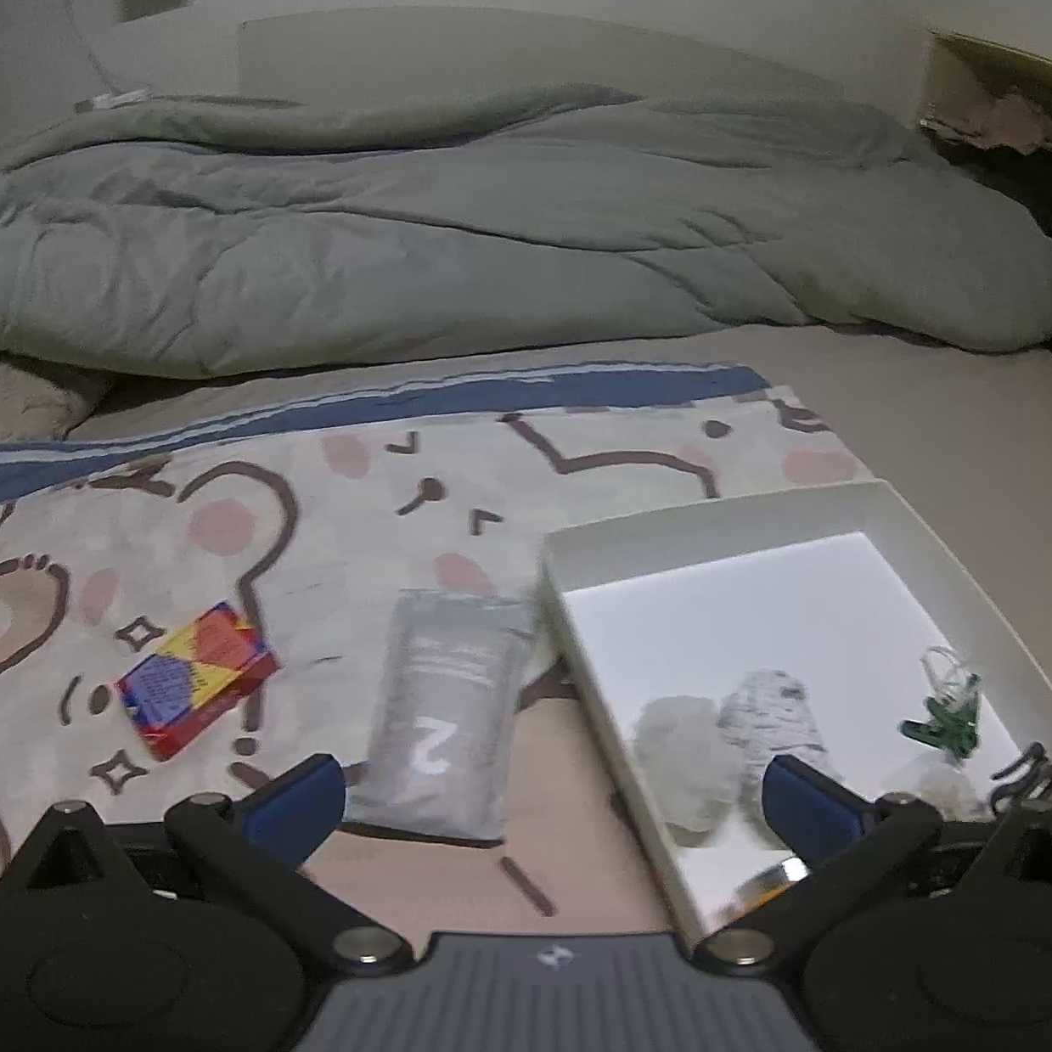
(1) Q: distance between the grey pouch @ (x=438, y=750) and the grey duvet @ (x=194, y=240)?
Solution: approx. 58.5 centimeters
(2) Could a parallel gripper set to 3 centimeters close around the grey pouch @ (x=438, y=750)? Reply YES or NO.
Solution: NO
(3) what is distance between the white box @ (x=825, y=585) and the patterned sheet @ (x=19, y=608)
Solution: approx. 58.5 centimeters
